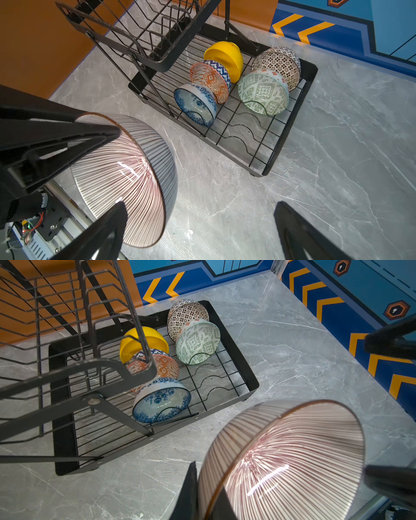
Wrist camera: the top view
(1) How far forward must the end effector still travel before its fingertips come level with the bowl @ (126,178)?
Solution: Roughly 0.067 meters.
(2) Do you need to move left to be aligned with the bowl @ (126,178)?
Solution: Yes.
